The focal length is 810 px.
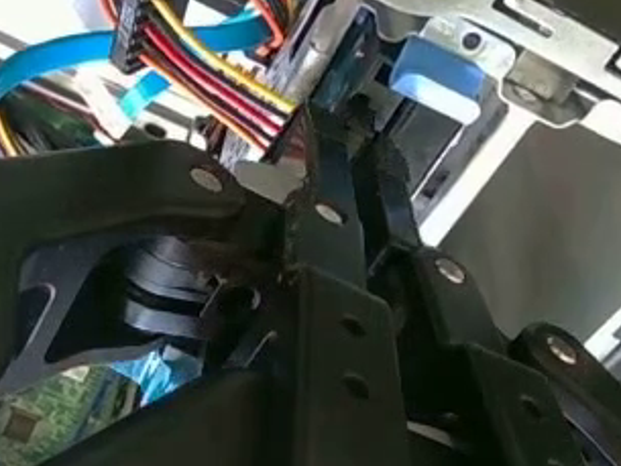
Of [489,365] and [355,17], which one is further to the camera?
[355,17]

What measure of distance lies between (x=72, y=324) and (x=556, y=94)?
10.0 cm

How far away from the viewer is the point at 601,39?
0.432 ft

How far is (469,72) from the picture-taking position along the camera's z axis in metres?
0.147

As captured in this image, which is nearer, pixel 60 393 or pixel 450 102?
pixel 450 102

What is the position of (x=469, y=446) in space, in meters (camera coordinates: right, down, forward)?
(0.019, 0.025, 0.098)

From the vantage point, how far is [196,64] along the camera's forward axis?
0.156 metres

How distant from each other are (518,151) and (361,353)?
0.726ft

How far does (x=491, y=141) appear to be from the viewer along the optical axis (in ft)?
0.529

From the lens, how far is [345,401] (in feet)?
0.271

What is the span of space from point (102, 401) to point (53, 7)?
0.185 meters

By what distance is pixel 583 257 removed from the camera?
0.726 ft

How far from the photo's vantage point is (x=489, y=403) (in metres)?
0.097

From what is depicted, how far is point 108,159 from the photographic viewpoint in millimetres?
107

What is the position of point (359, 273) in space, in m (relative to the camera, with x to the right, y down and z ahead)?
(0.007, 0.006, 0.114)

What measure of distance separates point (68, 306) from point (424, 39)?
0.082m

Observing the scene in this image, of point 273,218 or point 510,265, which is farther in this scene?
point 510,265

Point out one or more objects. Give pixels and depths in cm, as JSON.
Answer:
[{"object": "disk", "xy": [420, 92], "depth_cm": 14.7}, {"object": "drive cage", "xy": [491, 53], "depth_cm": 14.6}]
